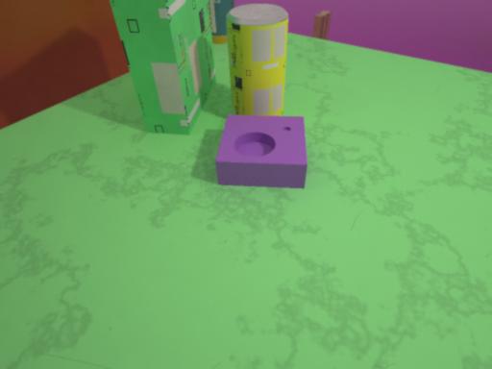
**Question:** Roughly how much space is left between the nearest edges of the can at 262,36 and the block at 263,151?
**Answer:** 2cm.

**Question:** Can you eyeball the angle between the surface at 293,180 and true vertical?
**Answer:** 0 degrees.

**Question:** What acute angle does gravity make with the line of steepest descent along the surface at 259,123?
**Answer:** 90 degrees.

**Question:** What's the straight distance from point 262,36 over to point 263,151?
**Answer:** 12cm.

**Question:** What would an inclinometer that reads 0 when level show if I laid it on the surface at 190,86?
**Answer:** 90 degrees.

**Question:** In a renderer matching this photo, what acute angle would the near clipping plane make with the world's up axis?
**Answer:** 43 degrees.

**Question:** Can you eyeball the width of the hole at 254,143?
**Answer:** 4cm.

